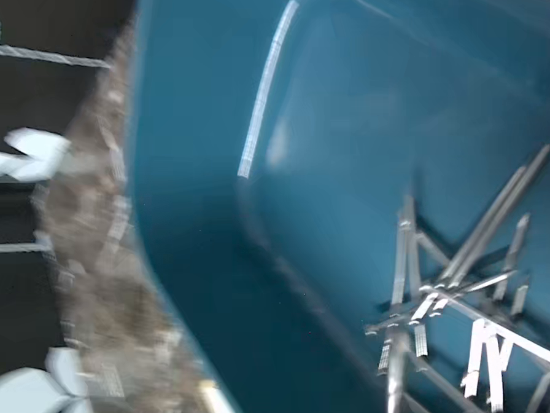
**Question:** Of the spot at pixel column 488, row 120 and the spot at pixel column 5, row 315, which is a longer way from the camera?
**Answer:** The spot at pixel column 5, row 315

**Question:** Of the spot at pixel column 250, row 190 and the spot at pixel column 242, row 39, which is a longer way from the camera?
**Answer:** The spot at pixel column 250, row 190

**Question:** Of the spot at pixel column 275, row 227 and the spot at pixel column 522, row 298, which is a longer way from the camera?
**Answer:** The spot at pixel column 275, row 227

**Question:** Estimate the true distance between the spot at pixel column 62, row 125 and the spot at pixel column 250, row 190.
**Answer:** 38.2cm

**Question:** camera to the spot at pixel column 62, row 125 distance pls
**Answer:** 56.2cm

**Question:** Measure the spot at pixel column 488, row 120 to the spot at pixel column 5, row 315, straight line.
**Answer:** 67.8cm

